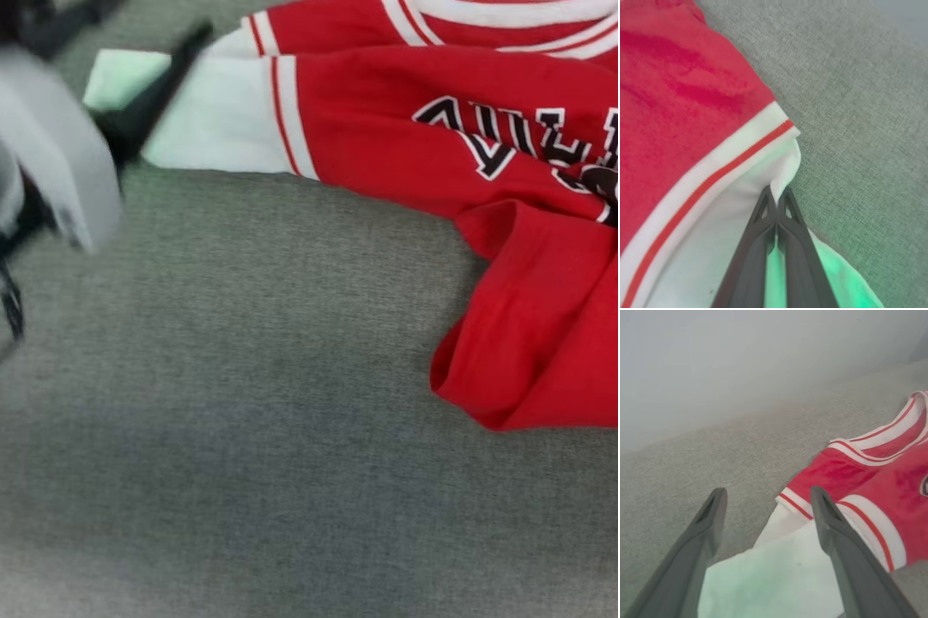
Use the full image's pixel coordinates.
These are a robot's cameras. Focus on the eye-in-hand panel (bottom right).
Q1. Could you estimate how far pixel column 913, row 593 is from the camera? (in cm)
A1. Its depth is about 15.1cm.

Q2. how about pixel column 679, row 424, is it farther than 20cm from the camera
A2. Yes.

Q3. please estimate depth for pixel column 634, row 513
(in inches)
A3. Roughly 7.5in from the viewpoint.

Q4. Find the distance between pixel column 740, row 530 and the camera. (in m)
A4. The depth is 0.179m.

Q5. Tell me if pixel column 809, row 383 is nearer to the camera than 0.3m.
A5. No.

